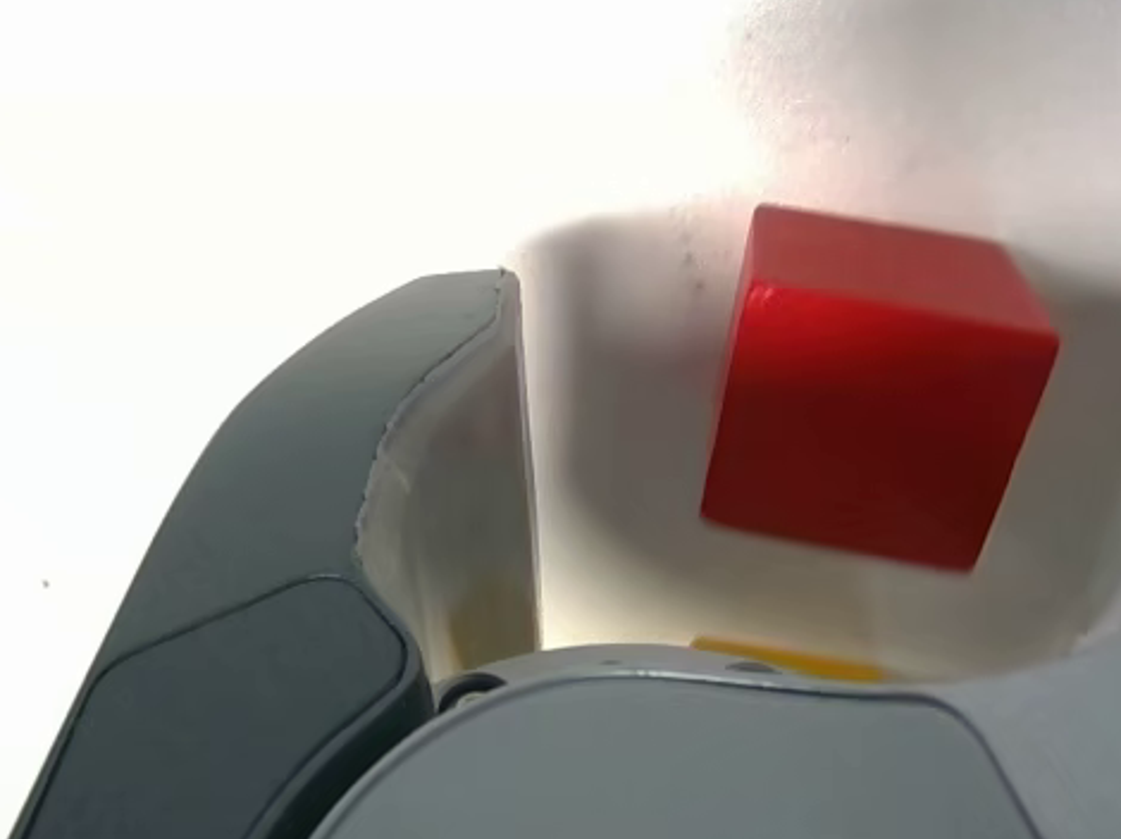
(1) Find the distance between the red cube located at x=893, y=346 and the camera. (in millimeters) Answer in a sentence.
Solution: The camera is separated from the red cube located at x=893, y=346 by 123mm.
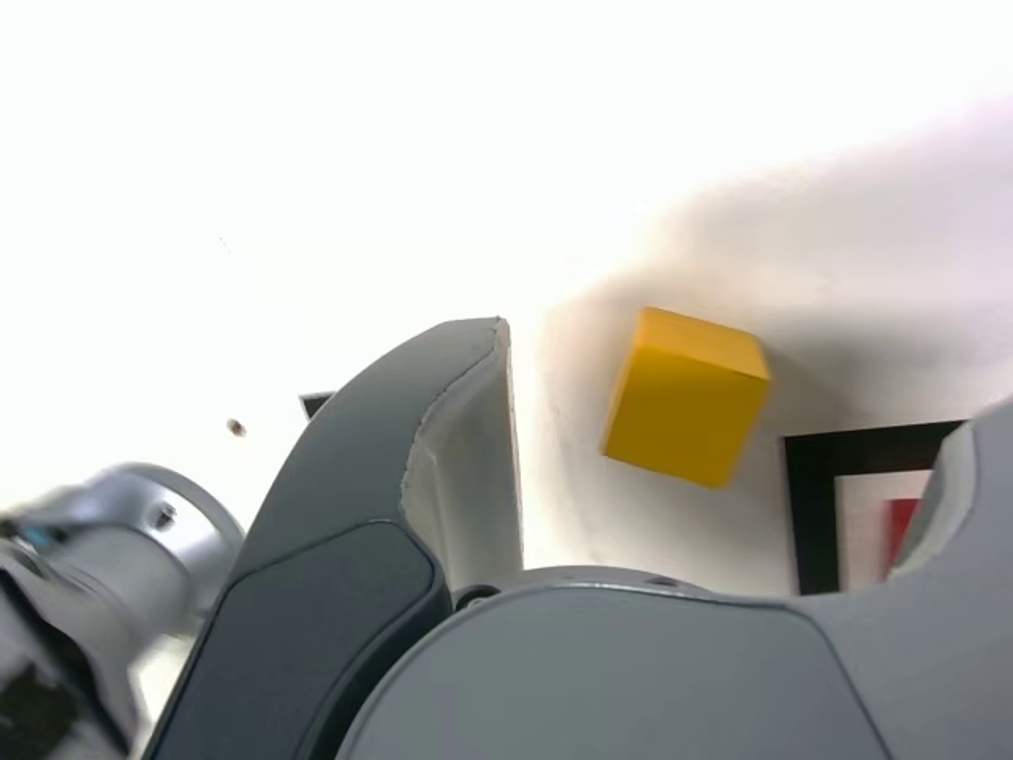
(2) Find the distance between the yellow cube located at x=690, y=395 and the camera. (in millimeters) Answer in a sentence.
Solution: The camera is separated from the yellow cube located at x=690, y=395 by 182mm.
